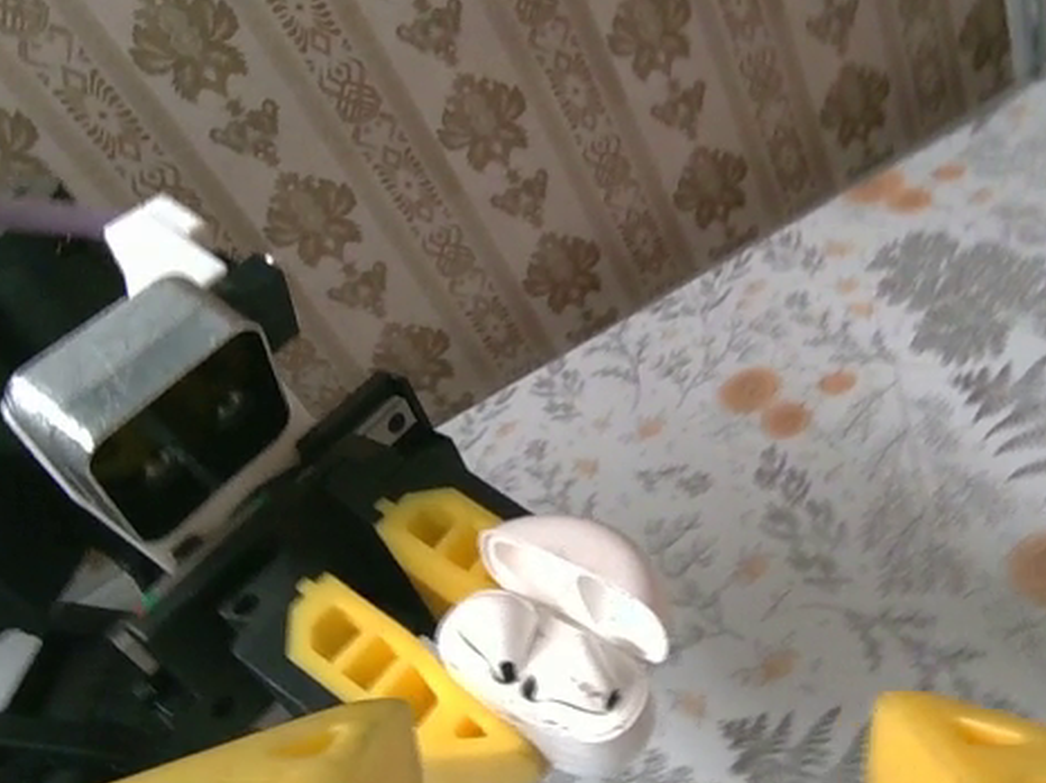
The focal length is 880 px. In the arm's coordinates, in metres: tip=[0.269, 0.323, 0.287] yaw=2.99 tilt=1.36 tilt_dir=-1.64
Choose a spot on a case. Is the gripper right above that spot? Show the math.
Case: at (562, 685)
Spot straight below the gripper: below the picture
Error right in the picture ≈ -0.036 m
Error up in the picture ≈ 0.048 m
Picture right, in the arm's axes = (cos(yaw), sin(yaw)) = (cos(2.99), sin(2.99)) = (-0.989, 0.151)
Picture up, in the arm's axes = (-sin(yaw), cos(yaw)) = (-0.151, -0.989)
Move = error right × picture right + error up × picture up = -0.036 × (-0.989, 0.151) + 0.048 × (-0.151, -0.989) = (0.028, -0.053) m
Goal = tip + move = (0.269, 0.323) + (0.028, -0.053) = (0.297, 0.270) m
Length of the move = √(0.028² + (-0.053)²) = 0.060 m
Lined up (within 0.02 m)? 0.060 ≥ 0.02, so no
